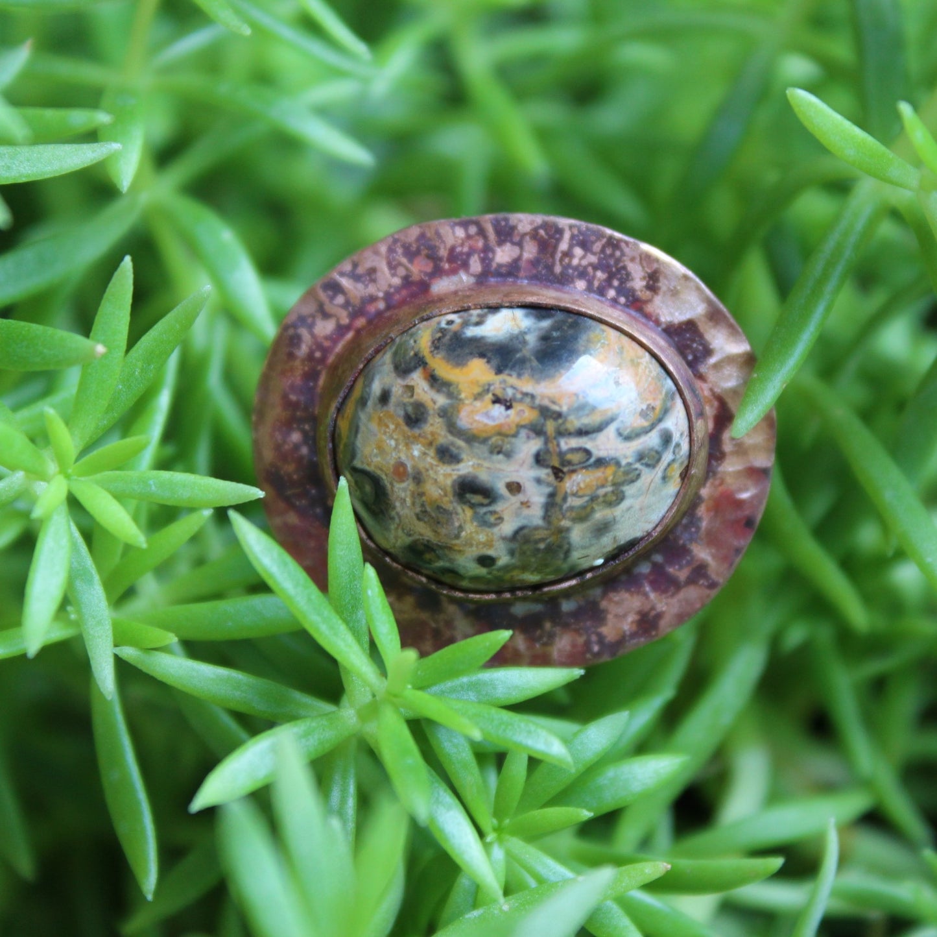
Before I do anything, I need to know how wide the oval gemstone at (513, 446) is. 0.7 inches
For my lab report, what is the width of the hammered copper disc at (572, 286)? 1.5 inches
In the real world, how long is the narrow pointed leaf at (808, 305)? 0.8 inches
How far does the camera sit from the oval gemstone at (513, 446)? 4.1 inches
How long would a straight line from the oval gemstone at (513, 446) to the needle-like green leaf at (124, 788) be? 1.4 inches
